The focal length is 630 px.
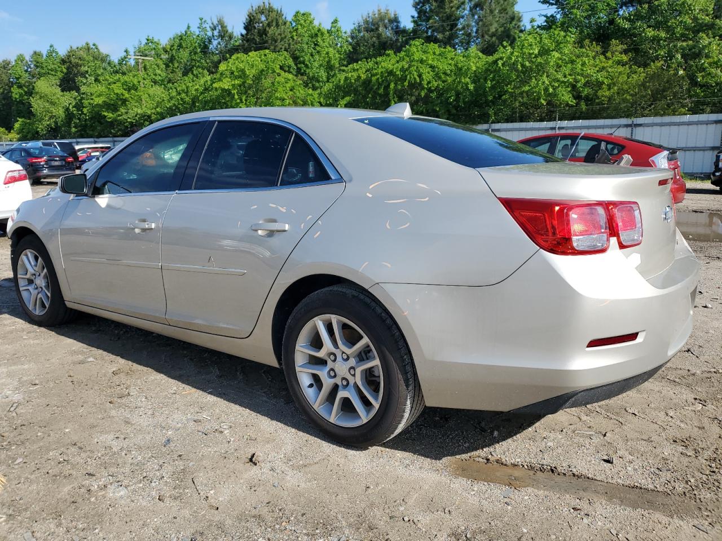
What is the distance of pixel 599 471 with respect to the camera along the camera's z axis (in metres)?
2.73

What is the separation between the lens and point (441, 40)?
55375 mm

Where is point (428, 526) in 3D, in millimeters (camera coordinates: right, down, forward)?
(253, 962, 2357)

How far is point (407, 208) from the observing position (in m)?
2.66

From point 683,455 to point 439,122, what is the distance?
2.14 m

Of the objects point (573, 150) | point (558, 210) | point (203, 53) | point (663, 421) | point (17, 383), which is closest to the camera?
point (558, 210)

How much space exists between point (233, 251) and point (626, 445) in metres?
2.14

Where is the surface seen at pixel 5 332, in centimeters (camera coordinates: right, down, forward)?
(-275, 48, 485)

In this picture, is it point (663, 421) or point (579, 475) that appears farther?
point (663, 421)

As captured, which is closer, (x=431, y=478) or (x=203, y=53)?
(x=431, y=478)

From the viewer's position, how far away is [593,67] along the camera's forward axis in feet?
105

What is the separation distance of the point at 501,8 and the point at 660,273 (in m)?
57.9

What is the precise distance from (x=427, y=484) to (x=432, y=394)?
379mm

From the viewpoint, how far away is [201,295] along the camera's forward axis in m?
3.47

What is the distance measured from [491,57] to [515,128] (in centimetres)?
673

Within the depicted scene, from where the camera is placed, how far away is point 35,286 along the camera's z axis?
194 inches

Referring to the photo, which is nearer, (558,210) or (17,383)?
(558,210)

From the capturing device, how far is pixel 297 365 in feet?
10.1

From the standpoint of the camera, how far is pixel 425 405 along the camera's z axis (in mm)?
2797

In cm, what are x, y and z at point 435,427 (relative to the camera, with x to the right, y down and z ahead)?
(38, 81, 322)

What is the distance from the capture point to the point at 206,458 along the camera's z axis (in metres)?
2.89

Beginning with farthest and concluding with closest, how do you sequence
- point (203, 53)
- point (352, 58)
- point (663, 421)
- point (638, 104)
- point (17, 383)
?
point (203, 53) > point (352, 58) > point (638, 104) > point (17, 383) > point (663, 421)

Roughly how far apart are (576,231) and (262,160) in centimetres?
172
